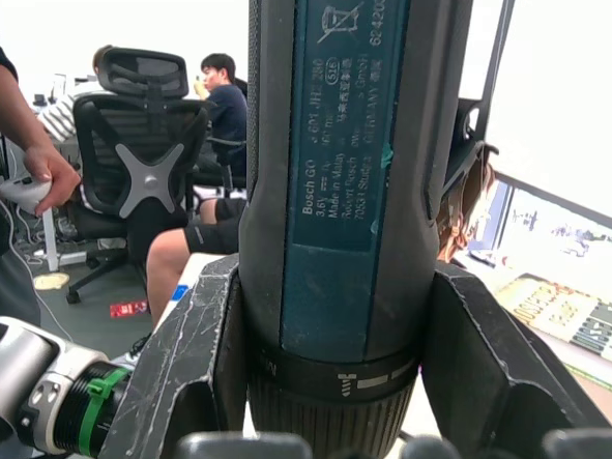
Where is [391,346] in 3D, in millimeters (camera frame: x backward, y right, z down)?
(-73, 15, 21)

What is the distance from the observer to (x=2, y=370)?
252mm

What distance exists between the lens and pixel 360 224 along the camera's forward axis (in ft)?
0.21

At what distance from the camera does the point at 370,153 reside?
0.06 meters

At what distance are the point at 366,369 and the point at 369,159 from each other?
0.123ft

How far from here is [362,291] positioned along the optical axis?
0.220 feet

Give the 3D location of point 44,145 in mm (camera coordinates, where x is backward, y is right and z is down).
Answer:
(-621, -406, -130)

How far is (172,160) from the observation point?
1498 mm

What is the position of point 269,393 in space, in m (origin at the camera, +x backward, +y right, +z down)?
(-0.081, -0.007, 0.032)

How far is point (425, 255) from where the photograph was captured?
0.07m

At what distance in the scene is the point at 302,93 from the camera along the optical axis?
6.0cm

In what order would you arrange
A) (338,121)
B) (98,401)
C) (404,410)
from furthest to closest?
(98,401) → (404,410) → (338,121)

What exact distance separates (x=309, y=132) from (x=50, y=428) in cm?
28.0

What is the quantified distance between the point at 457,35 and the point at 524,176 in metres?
1.28

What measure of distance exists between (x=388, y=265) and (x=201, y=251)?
1.21m

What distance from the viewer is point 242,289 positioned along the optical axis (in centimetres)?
7.8

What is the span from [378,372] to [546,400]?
0.03 m

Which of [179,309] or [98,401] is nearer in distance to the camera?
[179,309]

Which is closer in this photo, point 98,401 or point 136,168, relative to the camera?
point 98,401

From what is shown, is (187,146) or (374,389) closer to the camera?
(374,389)

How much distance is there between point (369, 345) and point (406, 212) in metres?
0.02

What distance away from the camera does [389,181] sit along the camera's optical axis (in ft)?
0.20

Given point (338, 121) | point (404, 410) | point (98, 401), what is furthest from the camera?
point (98, 401)
